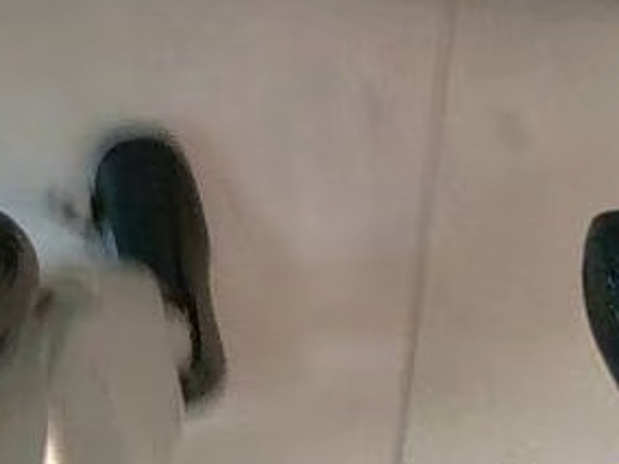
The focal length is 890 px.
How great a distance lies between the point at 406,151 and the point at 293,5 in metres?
0.133

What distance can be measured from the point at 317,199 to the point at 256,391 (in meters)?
0.148

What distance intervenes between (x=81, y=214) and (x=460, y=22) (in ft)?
1.018

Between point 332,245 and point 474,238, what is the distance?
102 millimetres

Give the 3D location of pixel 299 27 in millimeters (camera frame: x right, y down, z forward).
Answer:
(-7, -148, 627)

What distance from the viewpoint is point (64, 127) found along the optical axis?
0.636 m

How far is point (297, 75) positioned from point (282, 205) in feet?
0.313

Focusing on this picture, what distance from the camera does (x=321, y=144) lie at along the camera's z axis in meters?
0.640

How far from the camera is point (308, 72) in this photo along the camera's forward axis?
2.076ft

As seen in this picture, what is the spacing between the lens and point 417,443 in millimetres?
668

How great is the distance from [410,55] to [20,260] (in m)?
0.554

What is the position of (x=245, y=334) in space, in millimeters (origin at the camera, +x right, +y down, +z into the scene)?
(-48, 74, 657)

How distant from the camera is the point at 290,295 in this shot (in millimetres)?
652

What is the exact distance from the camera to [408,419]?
66.5 centimetres

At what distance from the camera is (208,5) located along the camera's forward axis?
2.045 feet

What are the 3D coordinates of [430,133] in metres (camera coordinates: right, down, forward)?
(0.087, -0.072, 0.639)

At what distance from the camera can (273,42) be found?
2.062 feet

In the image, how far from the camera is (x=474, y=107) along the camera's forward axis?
0.637 meters
